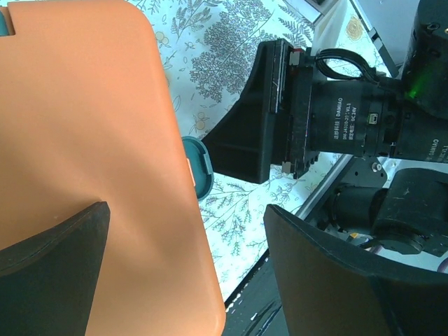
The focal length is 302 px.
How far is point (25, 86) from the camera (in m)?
0.137
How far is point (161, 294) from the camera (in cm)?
15.9
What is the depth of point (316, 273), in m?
0.090
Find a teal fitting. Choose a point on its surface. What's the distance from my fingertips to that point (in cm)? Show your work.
Where the fingertips would meet: pixel (187, 209), depth ≈ 14.9 cm
Teal fitting: pixel (199, 166), depth ≈ 22.9 cm
Ahead = object depth - fingertip depth = 22.9 - 14.9 = 8.0 cm
Right of the fingertips ≈ 0.8 cm
Down from the fingertips ≈ -2.2 cm
Total distance = √(ahead² + right² + down²) = √(8.0² + 0.8² + (-2.2)²) = 8.3 cm
